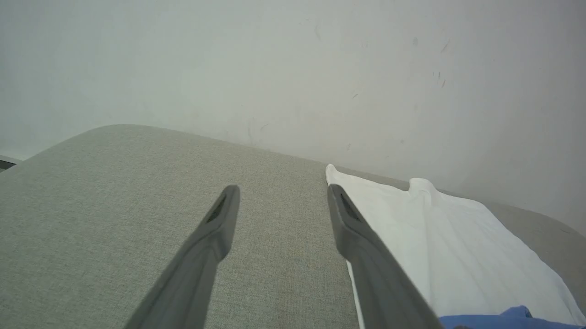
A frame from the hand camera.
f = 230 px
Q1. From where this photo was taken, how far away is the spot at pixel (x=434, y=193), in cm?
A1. ~41.3 centimeters

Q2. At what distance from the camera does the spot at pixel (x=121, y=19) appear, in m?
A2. ~0.490 meters

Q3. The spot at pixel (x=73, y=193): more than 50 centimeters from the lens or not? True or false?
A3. false

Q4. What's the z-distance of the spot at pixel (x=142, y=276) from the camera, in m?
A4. ~0.190 meters

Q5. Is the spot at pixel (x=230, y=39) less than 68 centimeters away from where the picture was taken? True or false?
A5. true

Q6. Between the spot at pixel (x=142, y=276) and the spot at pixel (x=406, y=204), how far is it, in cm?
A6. ~35.9 centimeters

